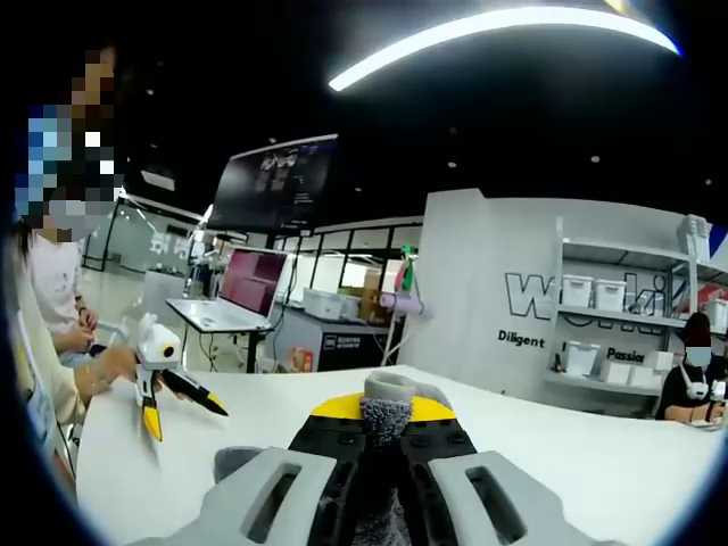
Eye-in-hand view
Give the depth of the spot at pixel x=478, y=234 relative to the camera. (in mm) About 2633 millimetres
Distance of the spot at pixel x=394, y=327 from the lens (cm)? About 289.4 centimetres
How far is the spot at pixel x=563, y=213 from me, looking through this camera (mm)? About 2051 millimetres
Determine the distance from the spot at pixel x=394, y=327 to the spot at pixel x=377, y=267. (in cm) About 176.8 centimetres
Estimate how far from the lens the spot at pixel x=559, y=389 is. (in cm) About 173.4 centimetres
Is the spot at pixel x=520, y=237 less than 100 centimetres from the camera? No
